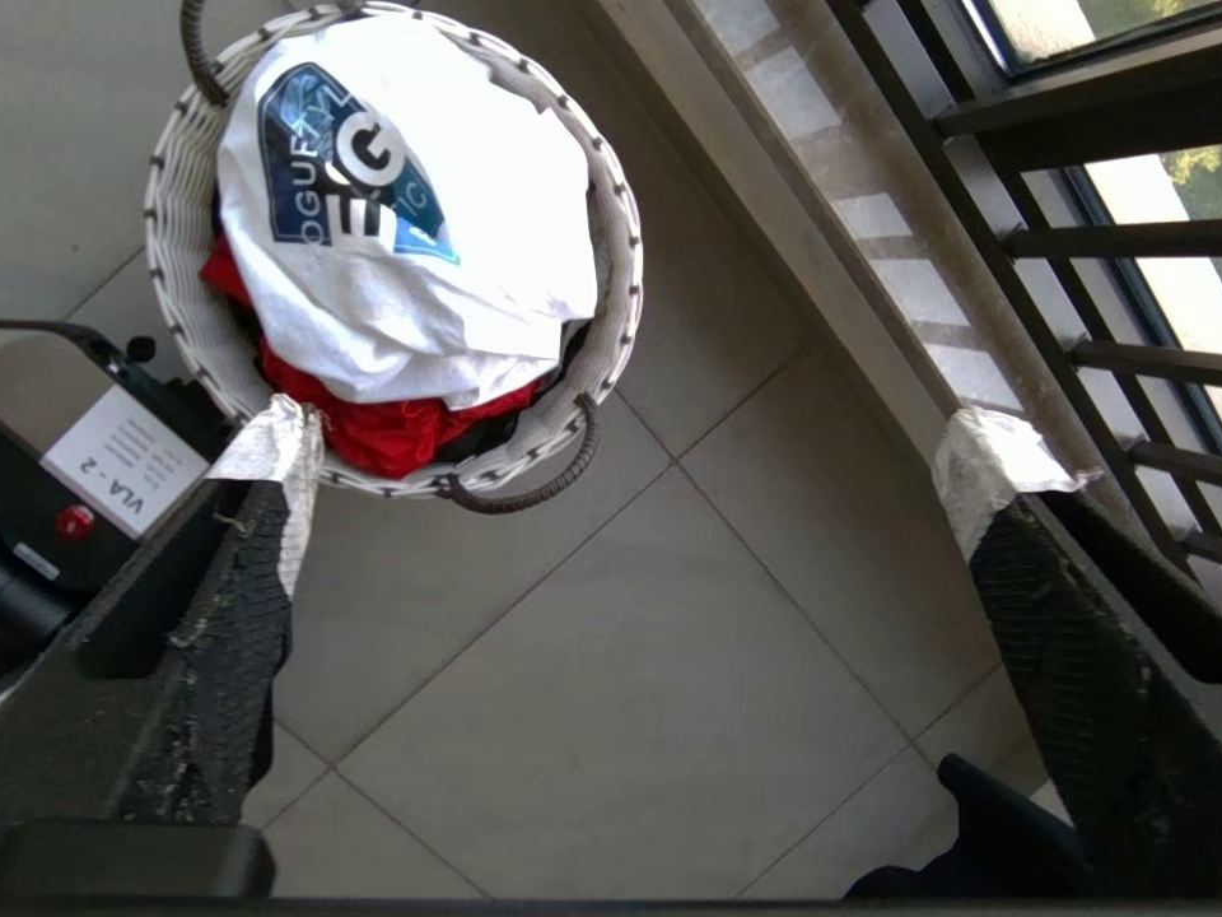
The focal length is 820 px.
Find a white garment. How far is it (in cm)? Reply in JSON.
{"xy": [402, 180], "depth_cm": 60.3}
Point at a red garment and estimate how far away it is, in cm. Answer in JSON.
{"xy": [391, 434], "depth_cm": 70.3}
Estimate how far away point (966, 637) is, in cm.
134.9
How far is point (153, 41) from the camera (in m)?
1.029
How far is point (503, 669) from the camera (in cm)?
125.7
